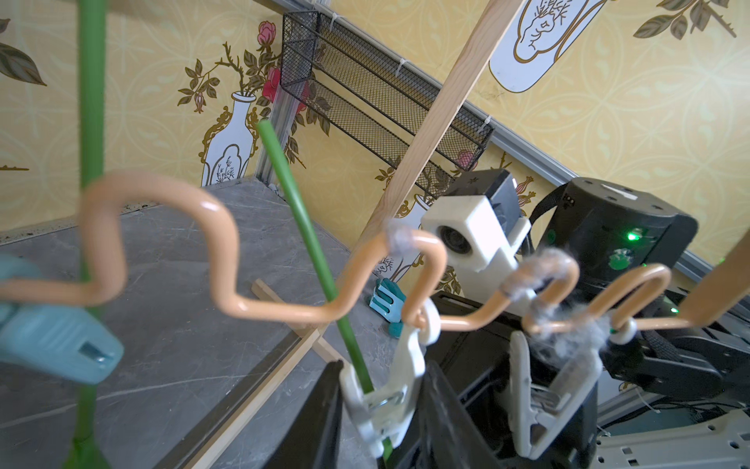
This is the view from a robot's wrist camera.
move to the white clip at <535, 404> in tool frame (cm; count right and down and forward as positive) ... [7, 3, 1]
